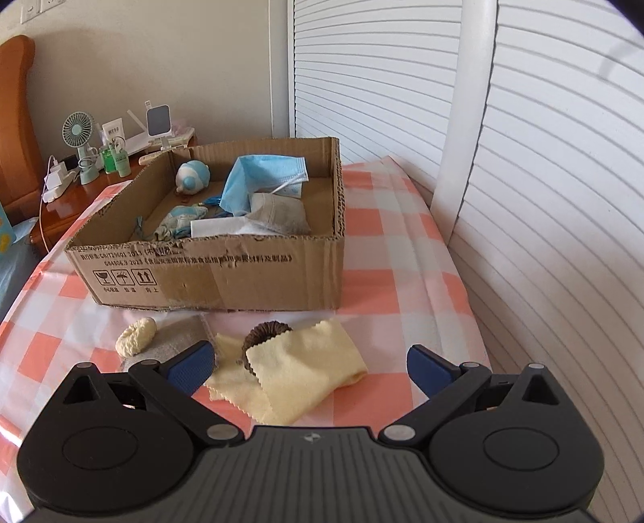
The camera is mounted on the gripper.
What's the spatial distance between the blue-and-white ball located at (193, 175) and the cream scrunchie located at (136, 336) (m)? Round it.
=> Estimated: 0.24 metres.
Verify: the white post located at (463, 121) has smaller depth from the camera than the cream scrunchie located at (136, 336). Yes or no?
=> No
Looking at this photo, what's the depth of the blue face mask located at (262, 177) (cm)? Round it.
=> The blue face mask located at (262, 177) sits about 35 centimetres away.
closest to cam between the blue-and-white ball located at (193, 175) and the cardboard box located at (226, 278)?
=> the cardboard box
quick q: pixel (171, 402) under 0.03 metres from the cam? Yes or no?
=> No
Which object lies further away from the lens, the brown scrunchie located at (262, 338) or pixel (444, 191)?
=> The more distant is pixel (444, 191).
